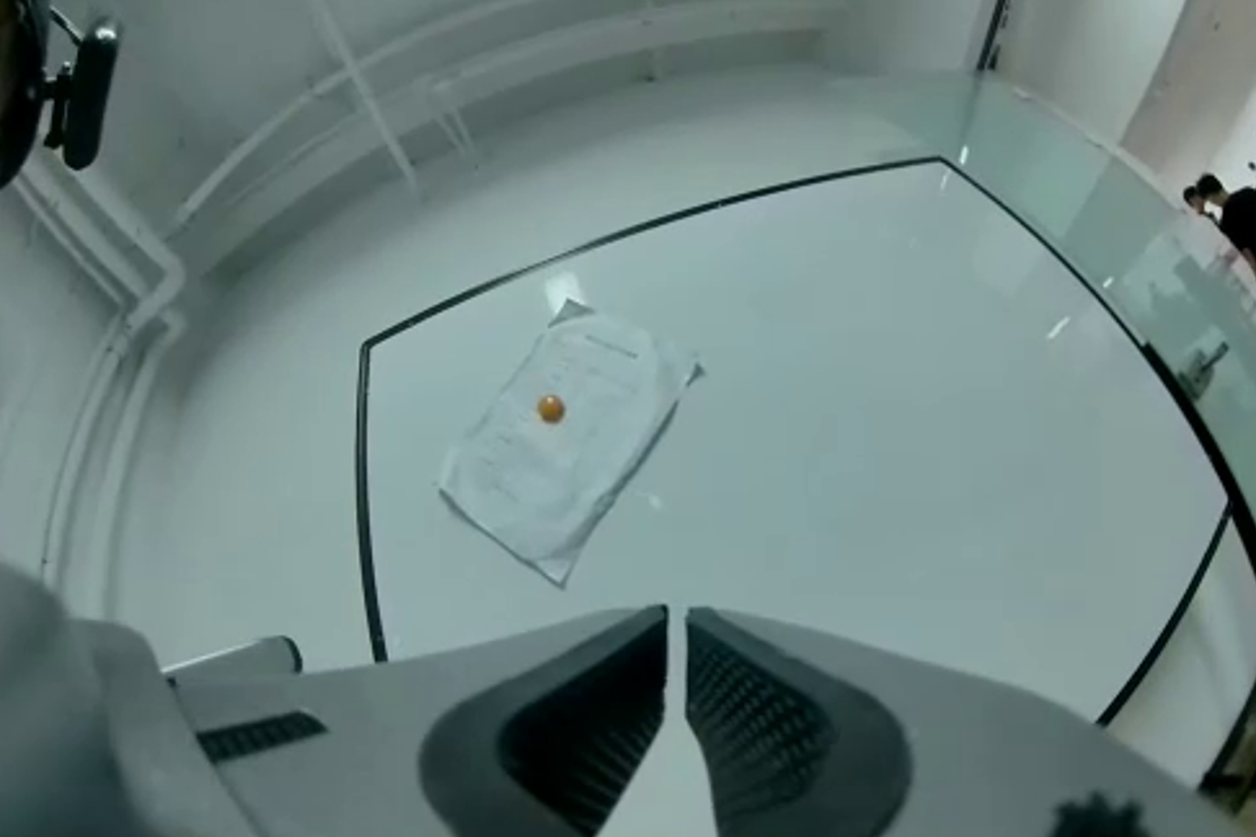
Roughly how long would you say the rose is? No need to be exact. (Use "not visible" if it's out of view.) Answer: not visible
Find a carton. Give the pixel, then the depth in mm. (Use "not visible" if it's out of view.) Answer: not visible
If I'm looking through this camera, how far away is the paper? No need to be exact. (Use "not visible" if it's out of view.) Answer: 423 mm
